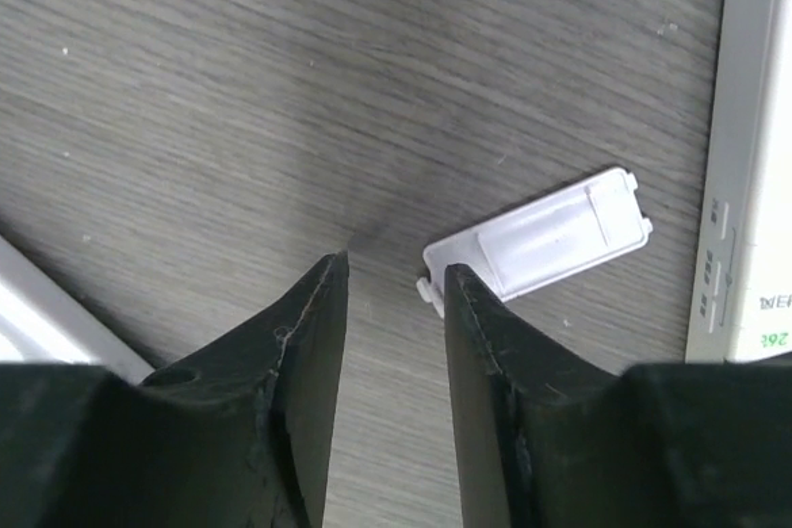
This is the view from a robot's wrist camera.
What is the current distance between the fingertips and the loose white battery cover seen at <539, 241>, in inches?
The Euclidean distance from the gripper fingertips to the loose white battery cover seen at <539, 241> is 1.5 inches.
